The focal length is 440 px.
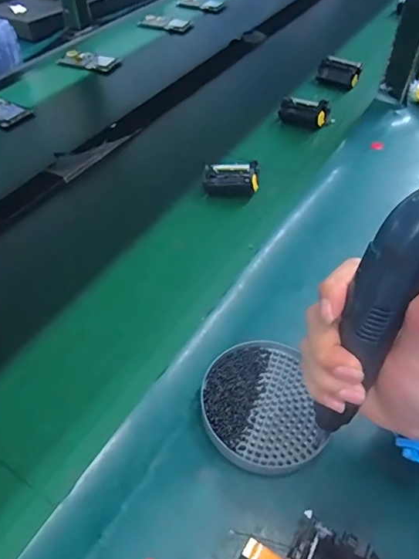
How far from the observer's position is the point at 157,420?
0.381 metres

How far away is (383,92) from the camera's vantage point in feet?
2.410

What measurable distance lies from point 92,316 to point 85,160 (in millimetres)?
265

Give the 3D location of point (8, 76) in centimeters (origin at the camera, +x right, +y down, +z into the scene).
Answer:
(-38.5, -38.8, 84.1)

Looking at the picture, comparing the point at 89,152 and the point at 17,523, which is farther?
the point at 89,152

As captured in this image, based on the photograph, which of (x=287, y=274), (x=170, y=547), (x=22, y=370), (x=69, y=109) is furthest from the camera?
(x=69, y=109)

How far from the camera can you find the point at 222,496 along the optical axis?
0.343m

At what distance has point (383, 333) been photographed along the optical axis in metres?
0.264

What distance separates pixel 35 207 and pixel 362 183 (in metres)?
0.447

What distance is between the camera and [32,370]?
1.412 ft

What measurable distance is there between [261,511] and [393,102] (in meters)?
0.661

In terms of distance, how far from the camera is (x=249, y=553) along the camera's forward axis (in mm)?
304

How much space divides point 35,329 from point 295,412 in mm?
280

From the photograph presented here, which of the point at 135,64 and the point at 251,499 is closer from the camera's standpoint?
the point at 251,499

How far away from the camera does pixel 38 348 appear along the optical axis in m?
0.449

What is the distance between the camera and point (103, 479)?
34.2cm

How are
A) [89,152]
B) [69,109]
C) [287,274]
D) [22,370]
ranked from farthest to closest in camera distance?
[69,109] > [89,152] > [287,274] > [22,370]

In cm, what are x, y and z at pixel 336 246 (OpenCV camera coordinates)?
(15.1, -3.9, 53.4)

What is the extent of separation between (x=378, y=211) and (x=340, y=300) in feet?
1.147

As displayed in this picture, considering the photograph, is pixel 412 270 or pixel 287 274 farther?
pixel 287 274

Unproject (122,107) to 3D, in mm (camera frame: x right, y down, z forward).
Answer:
(-204, -399, 1031)

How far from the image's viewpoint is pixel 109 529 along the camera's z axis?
0.323 meters

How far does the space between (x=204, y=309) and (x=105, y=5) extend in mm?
1012
